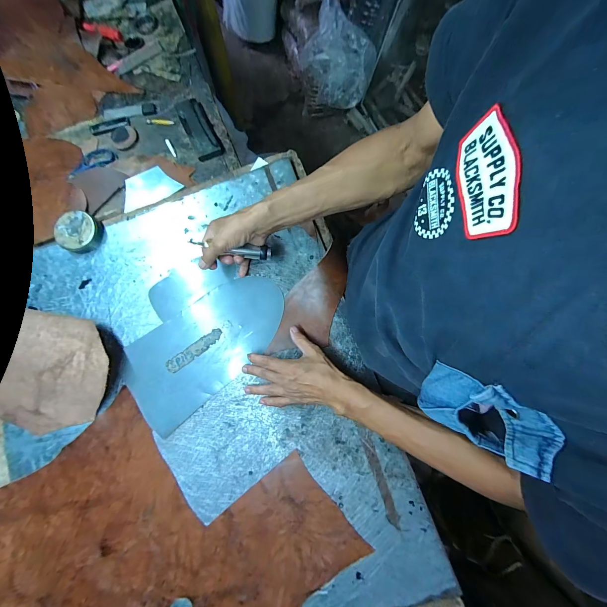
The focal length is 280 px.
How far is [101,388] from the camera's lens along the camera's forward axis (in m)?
0.447

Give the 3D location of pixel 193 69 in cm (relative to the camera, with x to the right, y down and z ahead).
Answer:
(-25.9, -55.4, 65.6)

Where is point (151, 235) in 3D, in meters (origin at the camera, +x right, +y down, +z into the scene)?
(-0.291, -0.129, 0.529)

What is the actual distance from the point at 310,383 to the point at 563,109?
369 mm

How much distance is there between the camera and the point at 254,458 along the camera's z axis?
18.01 inches

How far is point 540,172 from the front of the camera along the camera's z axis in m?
0.158

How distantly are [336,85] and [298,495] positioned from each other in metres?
1.683

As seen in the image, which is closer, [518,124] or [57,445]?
[518,124]

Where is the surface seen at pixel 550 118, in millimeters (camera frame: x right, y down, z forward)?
(135, -101, 152)

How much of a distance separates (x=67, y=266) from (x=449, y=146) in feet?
2.117

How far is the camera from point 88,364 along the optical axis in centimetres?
43.6

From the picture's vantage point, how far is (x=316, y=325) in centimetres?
49.2

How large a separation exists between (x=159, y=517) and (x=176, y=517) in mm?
26

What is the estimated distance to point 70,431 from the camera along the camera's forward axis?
18.44 inches

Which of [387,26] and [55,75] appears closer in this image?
[55,75]

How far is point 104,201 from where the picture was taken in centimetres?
57.1

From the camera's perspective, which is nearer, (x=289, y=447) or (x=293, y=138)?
(x=289, y=447)

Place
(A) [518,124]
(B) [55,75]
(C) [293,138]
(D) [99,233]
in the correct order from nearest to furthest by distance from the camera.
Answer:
(A) [518,124] → (D) [99,233] → (B) [55,75] → (C) [293,138]

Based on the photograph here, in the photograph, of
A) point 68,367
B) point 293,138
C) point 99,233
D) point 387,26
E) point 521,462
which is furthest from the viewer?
point 293,138

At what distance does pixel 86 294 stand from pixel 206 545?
475 mm

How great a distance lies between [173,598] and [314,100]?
1.899m

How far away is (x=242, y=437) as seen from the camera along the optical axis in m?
0.464

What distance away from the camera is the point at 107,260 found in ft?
1.730
